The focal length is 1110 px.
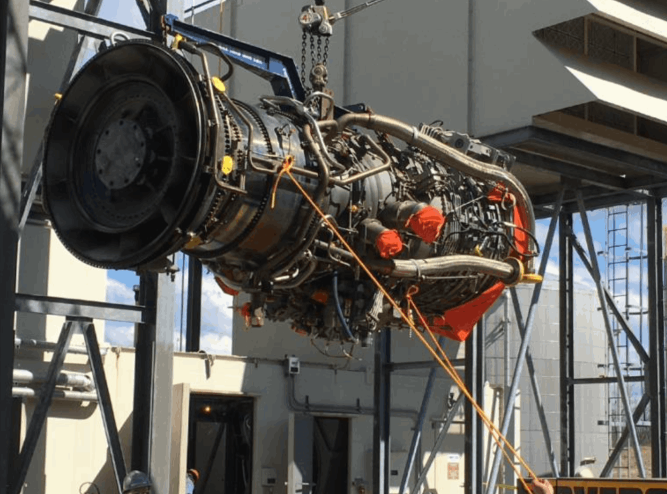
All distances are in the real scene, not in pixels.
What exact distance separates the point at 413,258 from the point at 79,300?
484 cm

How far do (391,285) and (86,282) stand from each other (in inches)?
317

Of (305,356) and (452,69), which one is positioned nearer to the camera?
(452,69)

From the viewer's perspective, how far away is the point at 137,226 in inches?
371

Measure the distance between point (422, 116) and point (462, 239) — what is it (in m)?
9.13

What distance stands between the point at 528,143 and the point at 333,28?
5.43 metres

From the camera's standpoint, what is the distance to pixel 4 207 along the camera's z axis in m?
12.1

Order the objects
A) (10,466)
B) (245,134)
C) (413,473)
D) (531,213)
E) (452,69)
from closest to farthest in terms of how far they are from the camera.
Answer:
(245,134) < (531,213) < (10,466) < (452,69) < (413,473)

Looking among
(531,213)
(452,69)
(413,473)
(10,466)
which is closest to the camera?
(531,213)

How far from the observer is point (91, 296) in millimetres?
17547

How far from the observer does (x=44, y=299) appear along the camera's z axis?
1311 centimetres

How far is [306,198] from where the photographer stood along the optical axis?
9.60 meters

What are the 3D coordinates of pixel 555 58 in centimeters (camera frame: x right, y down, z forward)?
(357, -304, 1788)

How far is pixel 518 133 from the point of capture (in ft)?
59.8

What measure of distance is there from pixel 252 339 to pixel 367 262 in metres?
15.5

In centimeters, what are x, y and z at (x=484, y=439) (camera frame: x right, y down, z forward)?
(305, 390, 2252)

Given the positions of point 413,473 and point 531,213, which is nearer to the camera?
point 531,213

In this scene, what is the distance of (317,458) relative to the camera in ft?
73.9

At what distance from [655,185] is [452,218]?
11.0 metres

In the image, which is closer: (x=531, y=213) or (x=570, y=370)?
(x=531, y=213)

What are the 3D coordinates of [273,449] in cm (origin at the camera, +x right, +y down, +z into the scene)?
(-116, 392, 2152)

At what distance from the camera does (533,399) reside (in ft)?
105

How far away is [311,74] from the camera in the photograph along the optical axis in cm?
1121
